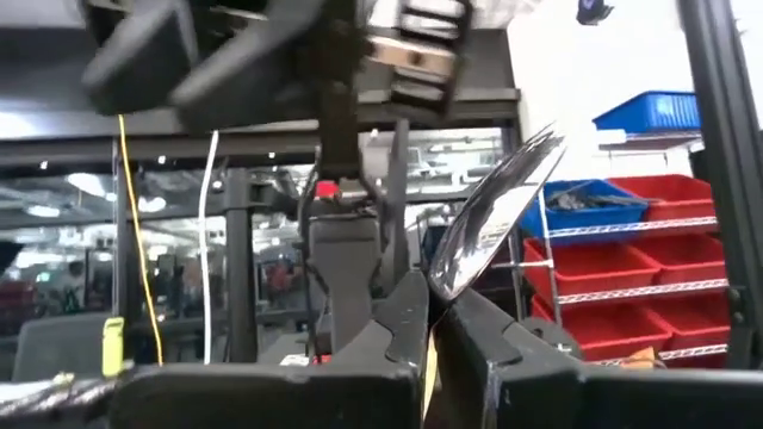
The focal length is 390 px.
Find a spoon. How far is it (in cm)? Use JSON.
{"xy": [495, 215], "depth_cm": 8.7}
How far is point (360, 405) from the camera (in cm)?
3.5
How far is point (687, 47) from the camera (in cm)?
37.5
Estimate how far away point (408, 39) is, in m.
0.167
